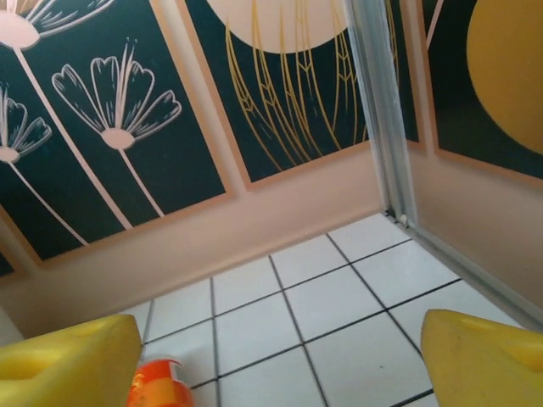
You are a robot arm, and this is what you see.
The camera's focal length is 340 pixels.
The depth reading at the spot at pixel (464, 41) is 34.5 cm.
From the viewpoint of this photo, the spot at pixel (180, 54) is 45.5 cm away.
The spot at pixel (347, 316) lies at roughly 38.2 cm from the camera.
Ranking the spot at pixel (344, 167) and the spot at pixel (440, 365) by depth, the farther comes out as the spot at pixel (344, 167).
